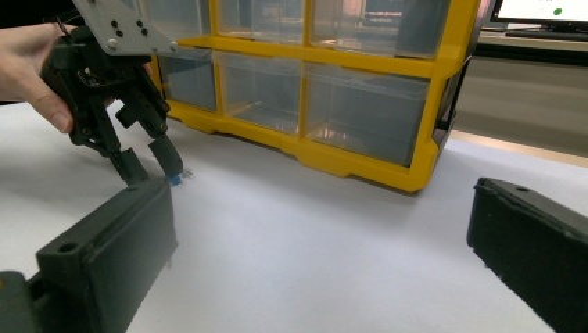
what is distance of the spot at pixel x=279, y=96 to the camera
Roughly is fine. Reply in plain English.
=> The camera sees the spot at pixel x=279, y=96 at a depth of 33cm.
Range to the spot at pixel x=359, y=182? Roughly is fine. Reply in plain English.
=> In camera coordinates, the spot at pixel x=359, y=182 has a depth of 30cm.
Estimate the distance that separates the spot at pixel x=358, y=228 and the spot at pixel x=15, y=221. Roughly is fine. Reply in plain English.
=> The segment joining the spot at pixel x=358, y=228 and the spot at pixel x=15, y=221 has a length of 27cm.
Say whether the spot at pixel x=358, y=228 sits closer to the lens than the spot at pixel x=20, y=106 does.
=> yes
